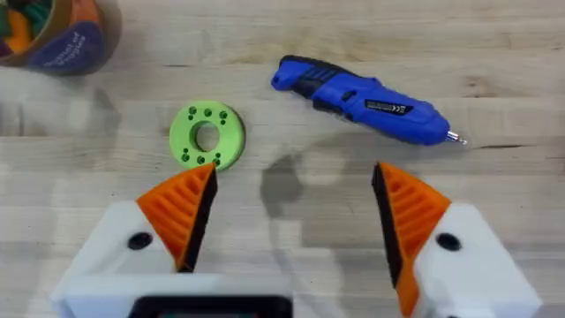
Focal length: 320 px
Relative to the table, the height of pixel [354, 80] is 38 mm.
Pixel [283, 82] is 31 mm above the table.
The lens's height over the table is 396 mm.
